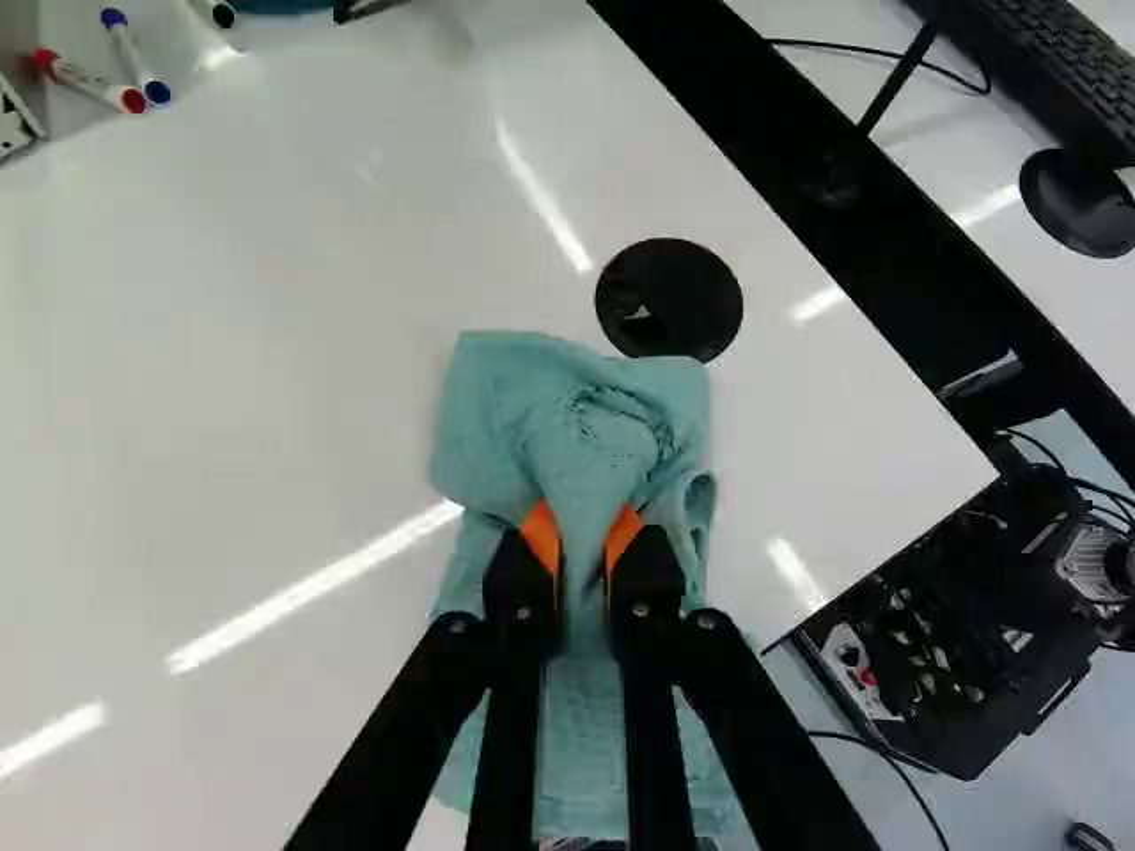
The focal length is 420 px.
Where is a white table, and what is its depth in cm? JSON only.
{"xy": [249, 408], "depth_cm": 23.8}
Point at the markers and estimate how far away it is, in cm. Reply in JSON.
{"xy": [132, 61], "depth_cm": 29.3}
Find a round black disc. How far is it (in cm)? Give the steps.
Location: (669, 298)
Edges: (596, 293), (742, 304)
Size in pixels = √((742 - 596)² + (304 - 293)²) = 146 px
Actual size ≈ 9.0 cm
Distance = focal length · actual size / size in pixels = 420 · 9.0 / 146 = 25.9 cm
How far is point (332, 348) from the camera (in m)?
0.25
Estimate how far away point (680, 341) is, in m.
0.25
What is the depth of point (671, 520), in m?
0.18
